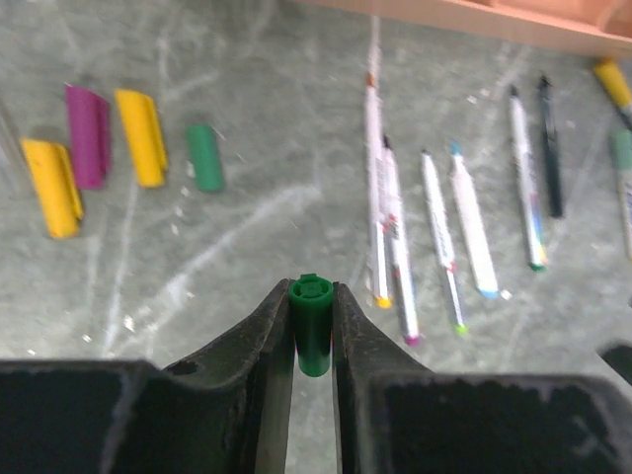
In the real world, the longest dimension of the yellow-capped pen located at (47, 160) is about 40 mm.
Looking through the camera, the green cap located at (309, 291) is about 127 mm away.
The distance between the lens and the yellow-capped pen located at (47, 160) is 173 mm.
